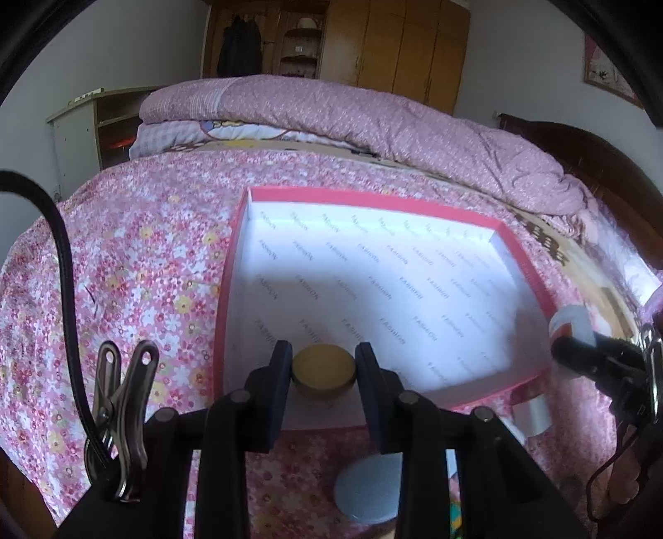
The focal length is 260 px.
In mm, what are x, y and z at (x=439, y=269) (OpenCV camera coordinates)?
(107, -13, 211)

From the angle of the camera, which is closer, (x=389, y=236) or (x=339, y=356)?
(x=339, y=356)

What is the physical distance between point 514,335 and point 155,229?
0.34 metres

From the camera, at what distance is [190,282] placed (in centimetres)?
16.2

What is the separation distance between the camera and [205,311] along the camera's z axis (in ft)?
0.50

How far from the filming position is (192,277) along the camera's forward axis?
6.48 inches

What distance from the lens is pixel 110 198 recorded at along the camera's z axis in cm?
24.0

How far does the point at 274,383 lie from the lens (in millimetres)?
85

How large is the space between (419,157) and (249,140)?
46.7 centimetres

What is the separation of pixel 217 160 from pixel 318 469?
17.24 inches

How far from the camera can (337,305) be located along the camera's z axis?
16.9 cm

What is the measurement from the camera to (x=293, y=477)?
0.10 m

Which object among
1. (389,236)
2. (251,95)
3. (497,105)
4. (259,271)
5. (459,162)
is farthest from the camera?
(497,105)

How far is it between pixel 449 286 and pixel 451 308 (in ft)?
0.08

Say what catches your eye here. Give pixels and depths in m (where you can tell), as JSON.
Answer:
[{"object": "shallow pink box", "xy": [520, 255], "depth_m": 0.217}, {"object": "metal spring clip", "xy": [120, 419]}, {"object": "white jar", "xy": [573, 321]}, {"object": "pale blue-grey disc", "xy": [364, 489], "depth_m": 0.091}, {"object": "small yellow-tan bowl", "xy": [324, 370], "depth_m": 0.110}]

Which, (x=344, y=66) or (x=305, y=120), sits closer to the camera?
(x=305, y=120)

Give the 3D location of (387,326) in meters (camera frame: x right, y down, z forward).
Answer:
(0.044, 0.029, 0.165)

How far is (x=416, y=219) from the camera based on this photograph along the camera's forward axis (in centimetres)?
22.4
